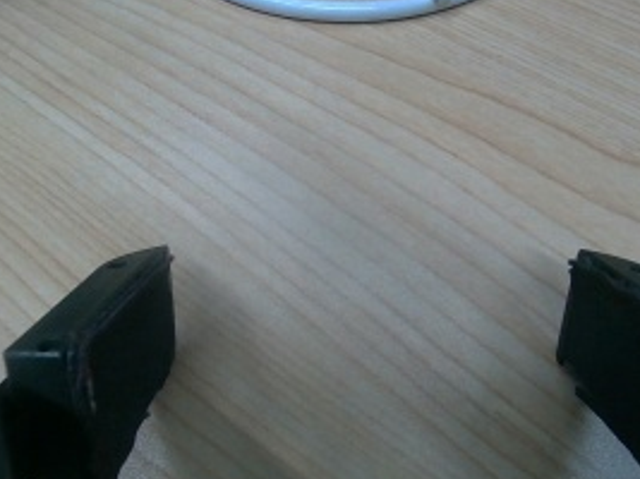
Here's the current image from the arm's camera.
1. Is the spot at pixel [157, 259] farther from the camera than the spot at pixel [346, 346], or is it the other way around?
The spot at pixel [346, 346].
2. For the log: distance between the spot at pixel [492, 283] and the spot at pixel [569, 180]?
4 cm.
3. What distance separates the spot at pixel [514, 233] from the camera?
13 cm.
